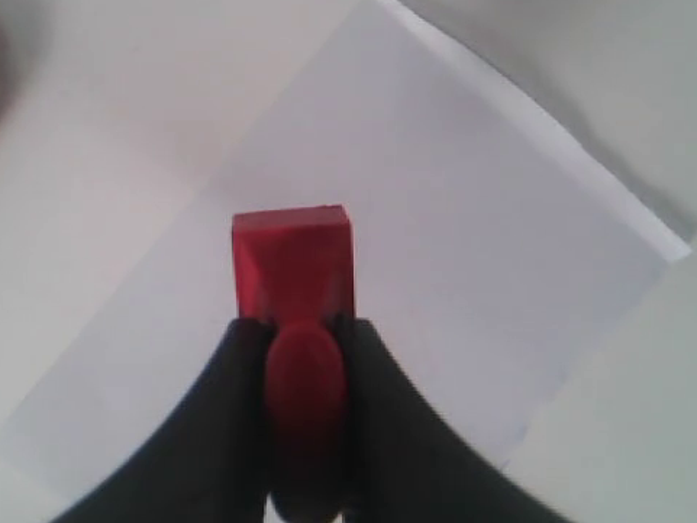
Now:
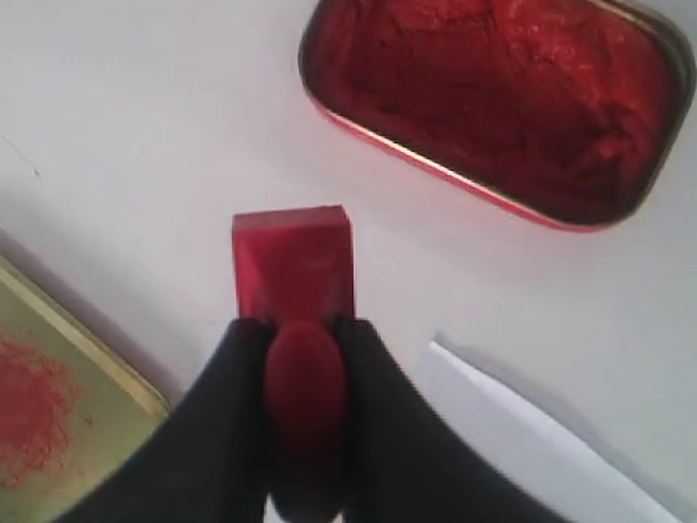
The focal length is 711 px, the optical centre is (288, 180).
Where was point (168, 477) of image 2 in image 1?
on the gripper
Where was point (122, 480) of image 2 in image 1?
on the gripper
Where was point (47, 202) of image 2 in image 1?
out of view
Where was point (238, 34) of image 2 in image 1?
out of view
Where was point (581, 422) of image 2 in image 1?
[568, 105]
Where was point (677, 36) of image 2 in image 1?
out of view
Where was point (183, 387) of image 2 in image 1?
[6, 30]
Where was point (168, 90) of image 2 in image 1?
out of view
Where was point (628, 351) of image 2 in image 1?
[648, 11]
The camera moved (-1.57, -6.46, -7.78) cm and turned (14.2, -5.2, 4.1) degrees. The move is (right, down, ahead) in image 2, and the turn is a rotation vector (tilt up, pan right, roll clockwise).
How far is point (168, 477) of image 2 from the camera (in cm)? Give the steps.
Match in image 1: it moves with the camera, so can't triangulate
Depth by eye ≈ 7.3 cm
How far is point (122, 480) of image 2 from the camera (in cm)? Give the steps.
Match in image 1: it moves with the camera, so can't triangulate
Depth by eye ≈ 7.3 cm
